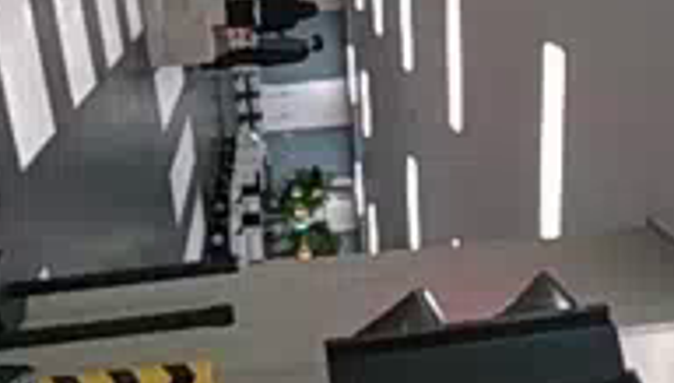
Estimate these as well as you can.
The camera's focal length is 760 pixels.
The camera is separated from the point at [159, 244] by 6.12 m.
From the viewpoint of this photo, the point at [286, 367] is 2.59 m away.
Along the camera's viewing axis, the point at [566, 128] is 4.23 m out.
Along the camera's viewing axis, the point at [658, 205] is 3.30 m out.
